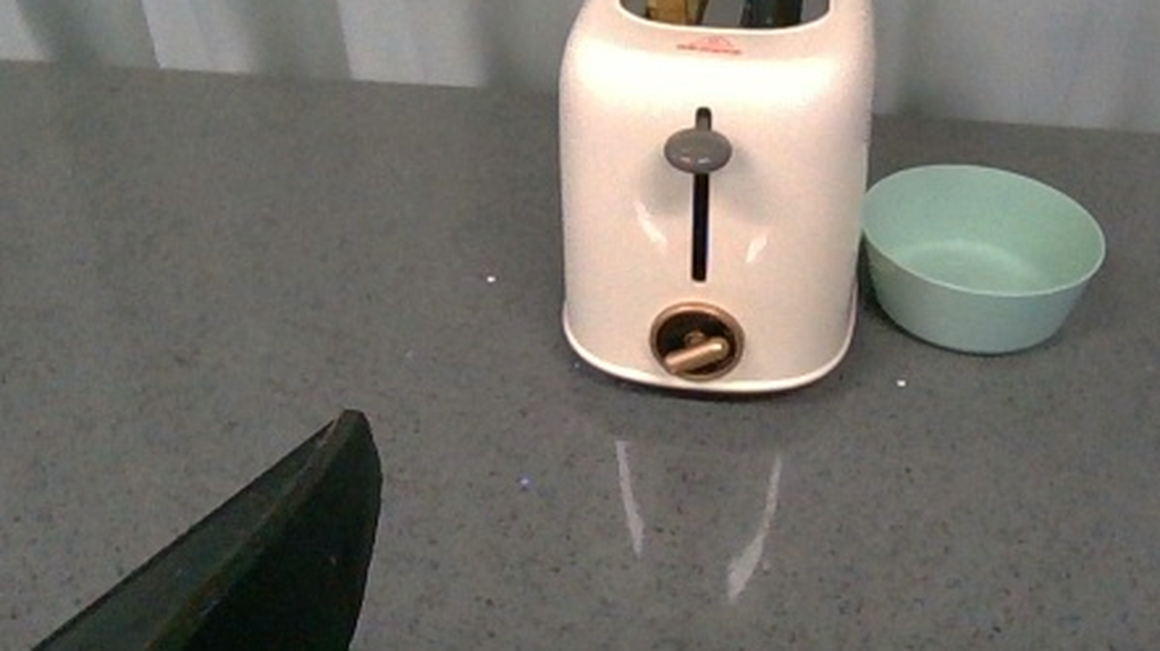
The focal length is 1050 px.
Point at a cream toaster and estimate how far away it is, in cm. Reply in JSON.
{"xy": [712, 135], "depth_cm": 37.7}
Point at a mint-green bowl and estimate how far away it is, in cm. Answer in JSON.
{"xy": [982, 253], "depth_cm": 56.6}
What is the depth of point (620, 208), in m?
0.414
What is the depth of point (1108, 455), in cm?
44.7
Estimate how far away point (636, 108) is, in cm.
39.1
